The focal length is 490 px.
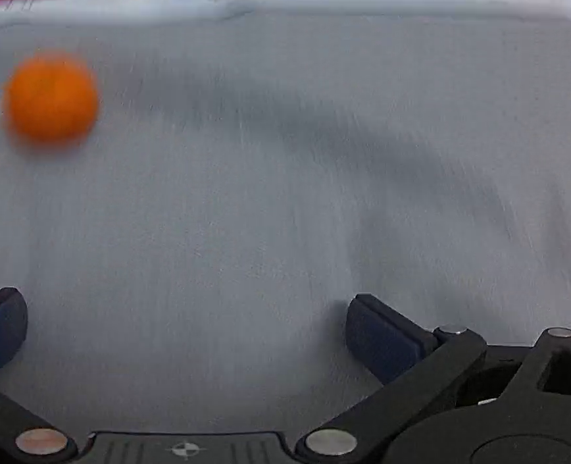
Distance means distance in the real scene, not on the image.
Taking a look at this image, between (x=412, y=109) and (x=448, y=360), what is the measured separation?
0.150 m

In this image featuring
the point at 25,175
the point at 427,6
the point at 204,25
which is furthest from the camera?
the point at 427,6

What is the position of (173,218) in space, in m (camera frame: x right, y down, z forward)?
(-0.037, -0.004, 0.160)

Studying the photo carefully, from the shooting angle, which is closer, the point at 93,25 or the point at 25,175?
the point at 25,175

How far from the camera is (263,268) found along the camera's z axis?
15.4 cm

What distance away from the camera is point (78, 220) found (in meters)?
0.154

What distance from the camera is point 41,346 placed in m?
0.125

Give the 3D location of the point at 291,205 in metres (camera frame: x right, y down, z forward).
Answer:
(0.002, -0.009, 0.171)

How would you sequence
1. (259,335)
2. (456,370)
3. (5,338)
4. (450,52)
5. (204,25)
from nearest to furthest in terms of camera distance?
(456,370) < (5,338) < (259,335) < (204,25) < (450,52)

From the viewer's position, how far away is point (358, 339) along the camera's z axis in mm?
133

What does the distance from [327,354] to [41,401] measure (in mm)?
81

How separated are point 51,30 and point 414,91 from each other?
0.605 ft

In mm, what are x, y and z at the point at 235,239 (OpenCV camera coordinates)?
(-16, 3, 159)

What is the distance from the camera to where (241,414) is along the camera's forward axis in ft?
0.410

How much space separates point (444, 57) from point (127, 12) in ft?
0.573

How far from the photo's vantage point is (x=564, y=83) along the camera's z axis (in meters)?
0.257

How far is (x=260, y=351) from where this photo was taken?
13.7 centimetres

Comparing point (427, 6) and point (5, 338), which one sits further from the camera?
point (427, 6)

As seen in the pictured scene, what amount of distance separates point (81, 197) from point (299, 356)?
3.58 inches

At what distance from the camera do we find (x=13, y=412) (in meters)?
0.060

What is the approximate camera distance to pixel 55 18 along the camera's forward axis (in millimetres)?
224

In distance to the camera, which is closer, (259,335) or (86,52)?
(259,335)

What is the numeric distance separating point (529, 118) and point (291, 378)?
18.1cm
